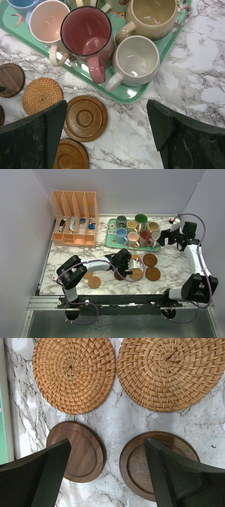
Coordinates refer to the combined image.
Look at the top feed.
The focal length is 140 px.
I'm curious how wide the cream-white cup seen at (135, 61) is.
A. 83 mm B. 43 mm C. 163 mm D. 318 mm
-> A
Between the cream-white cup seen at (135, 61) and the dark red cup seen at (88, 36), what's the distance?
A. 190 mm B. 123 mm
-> B
